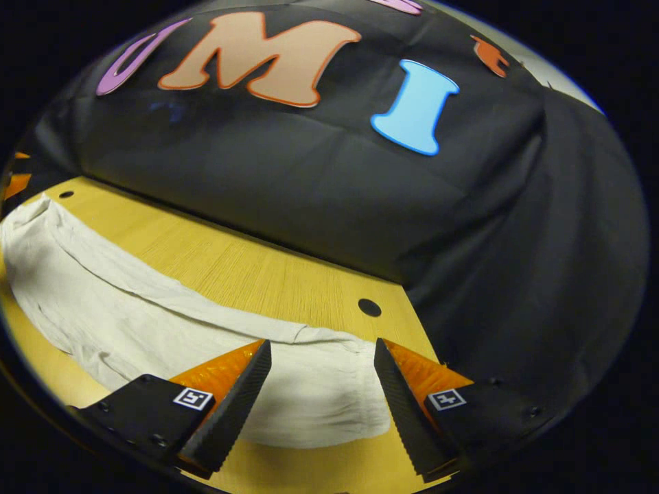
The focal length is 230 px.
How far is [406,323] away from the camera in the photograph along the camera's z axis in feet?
1.47

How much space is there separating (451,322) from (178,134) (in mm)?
965

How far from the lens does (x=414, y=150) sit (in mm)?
422

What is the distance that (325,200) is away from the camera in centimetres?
47.0

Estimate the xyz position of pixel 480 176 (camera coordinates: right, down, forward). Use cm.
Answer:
(41.3, -22.0, 46.8)

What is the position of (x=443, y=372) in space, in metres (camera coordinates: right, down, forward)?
(0.061, 0.074, 0.086)

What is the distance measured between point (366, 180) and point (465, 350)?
0.61 m

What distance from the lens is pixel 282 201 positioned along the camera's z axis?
0.47m

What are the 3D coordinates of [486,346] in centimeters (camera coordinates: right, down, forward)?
(45.0, 31.6, 44.6)

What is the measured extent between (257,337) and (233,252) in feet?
0.79

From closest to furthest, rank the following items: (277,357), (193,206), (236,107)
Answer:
(277,357), (236,107), (193,206)

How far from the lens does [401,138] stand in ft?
1.34

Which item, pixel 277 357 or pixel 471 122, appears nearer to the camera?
pixel 277 357

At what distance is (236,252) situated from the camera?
1.436 ft

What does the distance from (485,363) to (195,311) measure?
27.38 inches

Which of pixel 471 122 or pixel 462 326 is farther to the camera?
pixel 462 326

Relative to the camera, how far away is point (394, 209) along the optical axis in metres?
0.49

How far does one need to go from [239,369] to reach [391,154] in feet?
1.58

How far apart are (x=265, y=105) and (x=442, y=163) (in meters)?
0.42

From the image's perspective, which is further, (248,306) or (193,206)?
(193,206)

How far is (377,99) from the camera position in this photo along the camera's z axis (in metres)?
0.36

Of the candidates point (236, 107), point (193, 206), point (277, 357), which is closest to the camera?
point (277, 357)

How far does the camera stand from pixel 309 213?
0.49 meters
